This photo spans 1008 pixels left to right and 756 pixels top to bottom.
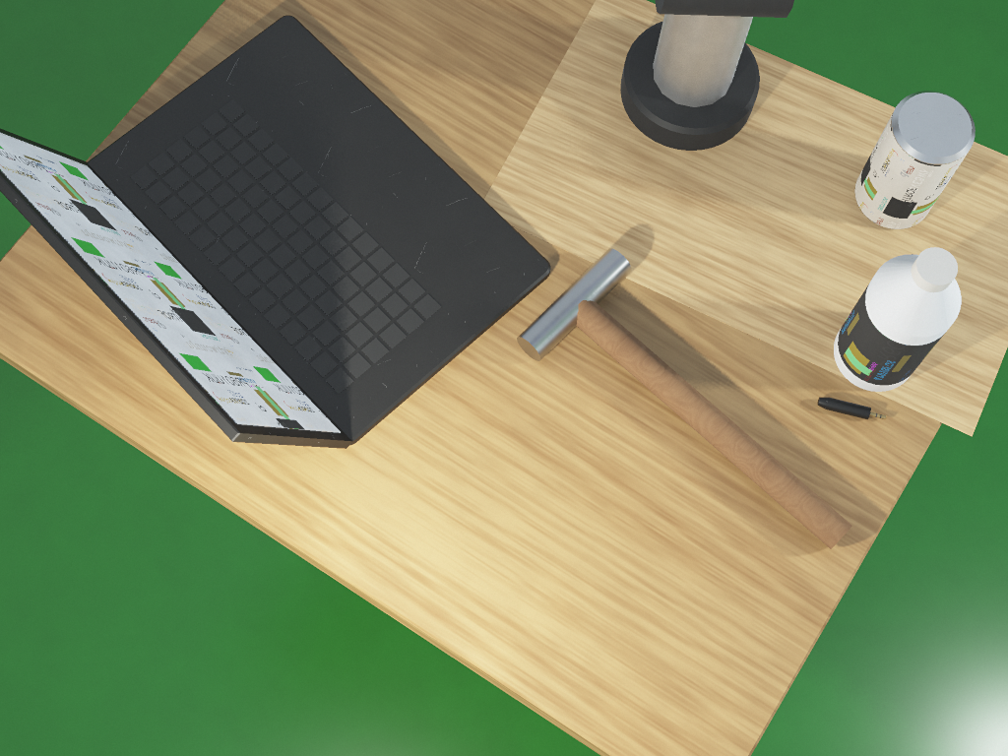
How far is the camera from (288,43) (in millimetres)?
1308

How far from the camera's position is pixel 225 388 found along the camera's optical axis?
1.038 meters

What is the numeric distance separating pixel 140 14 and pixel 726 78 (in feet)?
4.468

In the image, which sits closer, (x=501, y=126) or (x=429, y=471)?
(x=429, y=471)

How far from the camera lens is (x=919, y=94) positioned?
1184 mm

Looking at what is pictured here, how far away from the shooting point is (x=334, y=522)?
117.0cm

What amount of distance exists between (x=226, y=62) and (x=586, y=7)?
1.057 ft

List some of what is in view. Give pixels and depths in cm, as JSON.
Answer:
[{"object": "can", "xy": [914, 158], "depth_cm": 116.9}, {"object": "plug", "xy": [848, 408], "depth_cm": 120.9}]

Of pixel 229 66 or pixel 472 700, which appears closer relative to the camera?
pixel 229 66

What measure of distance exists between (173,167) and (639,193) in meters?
0.394

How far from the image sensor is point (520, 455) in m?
1.195

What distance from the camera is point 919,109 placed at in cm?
117.9

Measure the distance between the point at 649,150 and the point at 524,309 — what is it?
7.34 inches

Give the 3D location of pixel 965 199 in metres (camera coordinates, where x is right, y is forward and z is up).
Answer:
(0.396, 1.291, 0.153)

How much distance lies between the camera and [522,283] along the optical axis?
48.63 inches

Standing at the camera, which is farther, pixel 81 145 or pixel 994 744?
pixel 81 145

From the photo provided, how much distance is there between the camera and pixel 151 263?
115.4cm

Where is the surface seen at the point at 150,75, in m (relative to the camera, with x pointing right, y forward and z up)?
(-0.542, 2.301, 0.463)
